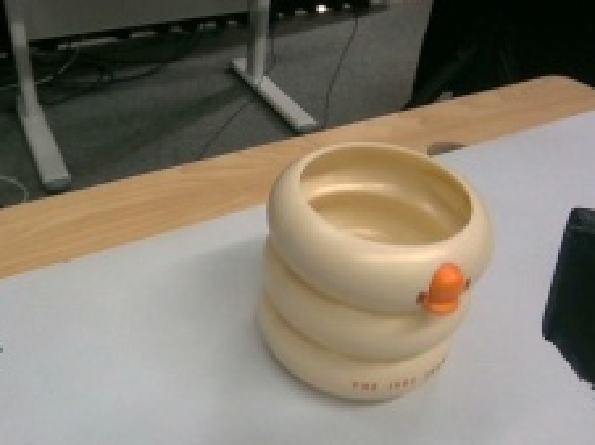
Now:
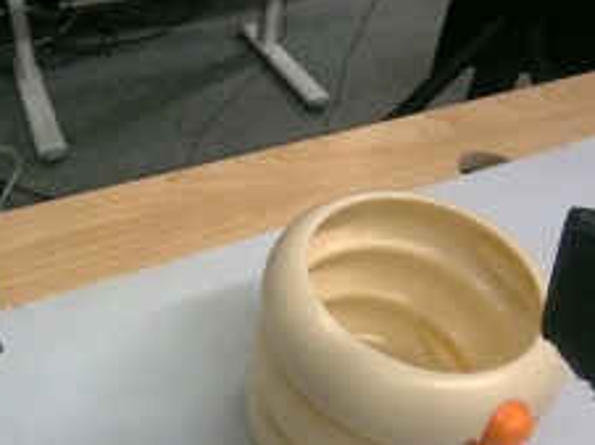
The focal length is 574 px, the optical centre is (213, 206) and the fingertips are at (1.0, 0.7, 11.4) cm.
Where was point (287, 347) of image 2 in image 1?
[289, 245]
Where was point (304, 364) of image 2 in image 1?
[302, 255]
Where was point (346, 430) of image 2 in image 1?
[336, 303]
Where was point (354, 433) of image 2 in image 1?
[342, 304]
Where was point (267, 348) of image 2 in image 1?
[273, 253]
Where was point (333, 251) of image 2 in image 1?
[320, 192]
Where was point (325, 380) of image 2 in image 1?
[318, 261]
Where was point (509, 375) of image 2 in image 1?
[446, 247]
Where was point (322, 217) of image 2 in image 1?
[308, 159]
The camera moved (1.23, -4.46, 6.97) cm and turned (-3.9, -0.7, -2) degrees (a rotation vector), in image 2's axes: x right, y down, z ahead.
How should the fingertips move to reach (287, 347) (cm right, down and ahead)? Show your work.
In image 1: (289, 245)
Lens distortion: small
With the camera's turn undone = (289, 245) rotated by (3.9, 0.7, 2) degrees = (295, 209)
Disparity in y = 209 − 347 = -138 px
Pixels from centre = 209 − 206 = 3 px
Depth = (focal length × move down − pixels from centre × move ahead) ÷ disparity = (574 × (-4.46) − 3 × 6.97) ÷ (-138) = (-2560.04 − 20.91) ÷ (-138) = -2580.95 ÷ (-138) = 18.7 cm
Right of the camera = (x − centre x) × depth ÷ focal length = (287 − 213) × 18.7 ÷ 574 = 2.4 cm
Down from the camera = (y − centre y) × depth ÷ focal length = (347 − 206) × 18.7 ÷ 574 = 4.6 cm
From the fingertips = (right, down, depth) − fingertips = (2.4, 4.6, 18.7) − (1.0, 0.7, 11.4) = (1.4, 3.9, 7.3) cm
Is that point where the fingertips would close? no
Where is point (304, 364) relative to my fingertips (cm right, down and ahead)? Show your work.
In image 1: (302, 255)
Lens distortion: small
With the camera's turn undone = (302, 255) rotated by (3.9, 0.7, 2) degrees = (308, 219)
Disparity in y = 219 − 364 = -145 px
Pixels from centre = 219 − 206 = 13 px
Depth = (focal length × move down − pixels from centre × move ahead) ÷ disparity = (574 × (-4.46) − 13 × 6.97) ÷ (-145) = (-2560.04 − 90.61) ÷ (-145) = -2650.65 ÷ (-145) = 18.3 cm
Right of the camera = (x − centre x) × depth ÷ focal length = (304 − 213) × 18.3 ÷ 574 = 2.9 cm
Down from the camera = (y − centre y) × depth ÷ focal length = (364 − 206) × 18.3 ÷ 574 = 5.0 cm
From the fingertips = (right, down, depth) − fingertips = (2.9, 5.0, 18.3) − (1.0, 0.7, 11.4) = (1.9, 4.3, 6.9) cm
Is that point where the fingertips would close? no
